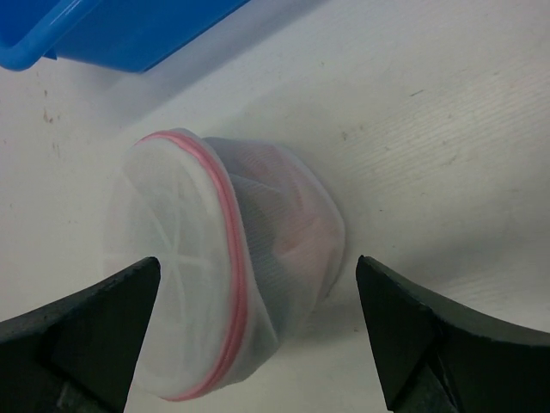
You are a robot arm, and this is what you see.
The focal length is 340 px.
the laundry bag located at (215, 267) depth: 16.7 cm
est. distance the spot at (55, 359) to the laundry bag located at (215, 267): 9.3 cm
distance from camera to the spot at (137, 73): 37.1 cm
d(the spot at (450, 218), the spot at (187, 59)): 29.1 cm
direct distance the spot at (137, 73)–the spot at (64, 162): 15.8 cm
3D distance between the spot at (165, 38) and the spot at (403, 399): 32.7 cm
estimated depth of the spot at (450, 218): 25.0 cm
the spot at (403, 399) z-depth: 10.0 cm
